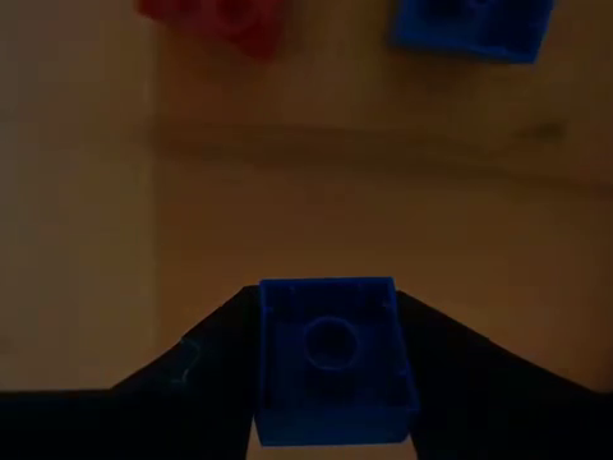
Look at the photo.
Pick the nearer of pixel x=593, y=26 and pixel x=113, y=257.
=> pixel x=593, y=26
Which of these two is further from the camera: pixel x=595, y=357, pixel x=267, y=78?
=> pixel x=595, y=357
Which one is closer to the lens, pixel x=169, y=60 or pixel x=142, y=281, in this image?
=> pixel x=169, y=60
